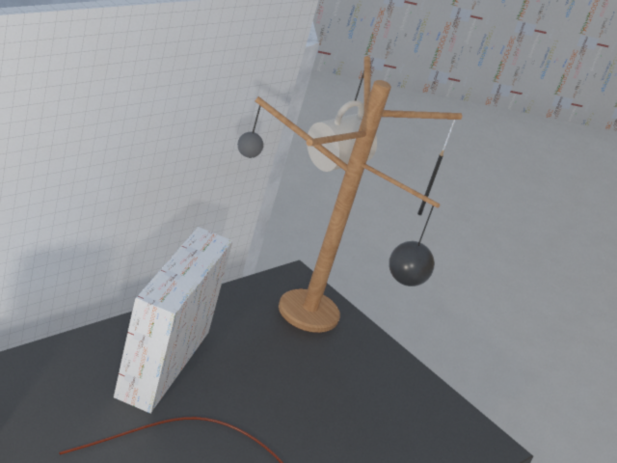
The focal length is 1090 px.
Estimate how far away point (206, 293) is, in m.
1.54
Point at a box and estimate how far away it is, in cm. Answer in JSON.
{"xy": [172, 318], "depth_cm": 140.2}
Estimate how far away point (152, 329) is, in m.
1.42
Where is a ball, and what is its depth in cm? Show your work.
Location: (412, 263)
Edges: (388, 263), (434, 263)
Span in the image = 434 - 388 = 46 px
Physical span ≈ 6.5 cm
Distance from the camera = focal length · physical span / span in the image = 1090 · 6.5 / 46 = 154.0 cm
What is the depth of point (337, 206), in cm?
165.8
